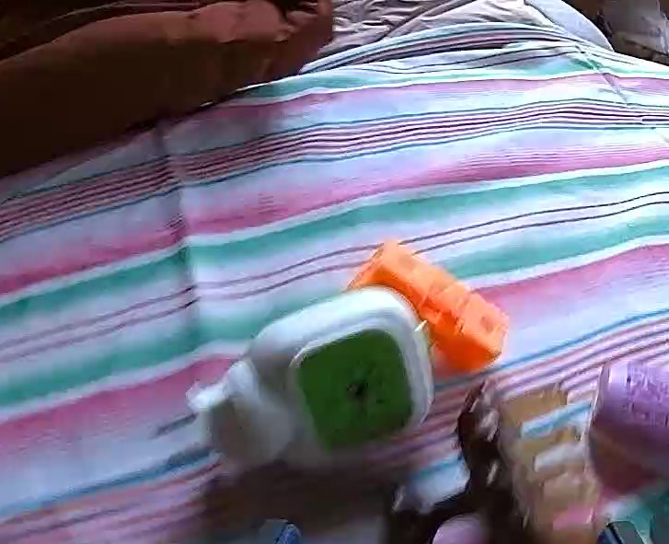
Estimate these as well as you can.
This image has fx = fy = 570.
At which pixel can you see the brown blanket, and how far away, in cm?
(x=82, y=40), 28.8 cm
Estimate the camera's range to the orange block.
Roughly 20.7 cm.
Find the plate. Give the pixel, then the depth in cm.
I'd need a view that shows the plate, and this one doesn't.
